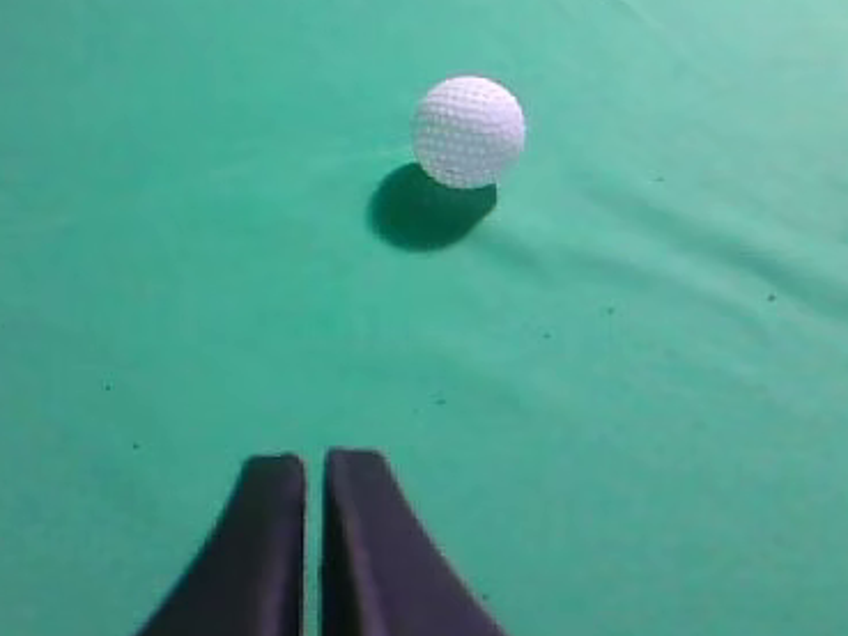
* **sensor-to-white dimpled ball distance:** 38.1cm
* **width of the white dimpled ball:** 3.8cm
